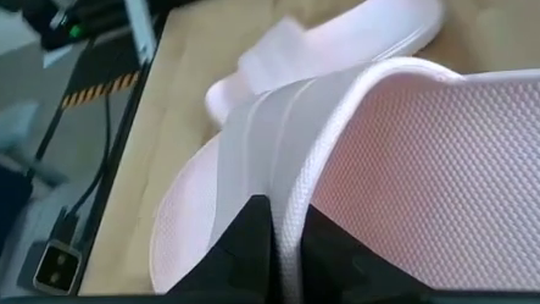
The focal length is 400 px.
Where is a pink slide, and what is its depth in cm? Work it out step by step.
Location: (390, 26)
Opposite edges: (210, 87), (442, 2)
Size in the image = sqrt((442 - 210)^2 + (87 - 2)^2) = 247 px
True size: about 24.6 cm
Depth = focal length * true size / size in the image = 400 * 24.6 / 247 = 39.8 cm
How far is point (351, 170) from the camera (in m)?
0.14
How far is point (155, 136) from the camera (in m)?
0.49
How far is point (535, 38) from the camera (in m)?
0.34
